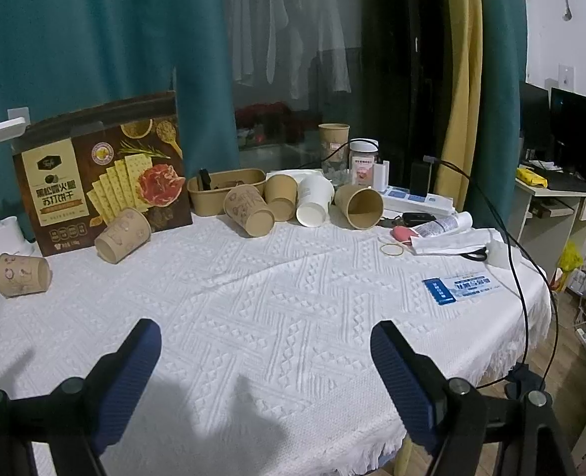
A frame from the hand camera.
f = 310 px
Query: Guess how far the white tablecloth located at (260, 304) is from the lens. Give it in cm. Round it.
Result: Roughly 38 cm from the viewpoint.
Query: Is the spot at pixel (496, 253) further away from the camera than the spot at pixel (77, 361)? Write 1 for yes and 0 for no.
Result: 1
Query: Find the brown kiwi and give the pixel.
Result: I'd need a view that shows the brown kiwi, and this one doesn't.
Query: Find a tan tray. Give the pixel, then the depth in cm.
Result: (205, 204), 60 cm
Query: Compare the spot at pixel (164, 143) with the spot at pixel (419, 315): which one is closer to the camera?
Result: Pretty sure it's the spot at pixel (419, 315).
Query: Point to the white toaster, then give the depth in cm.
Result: I don't see the white toaster anywhere in the frame.
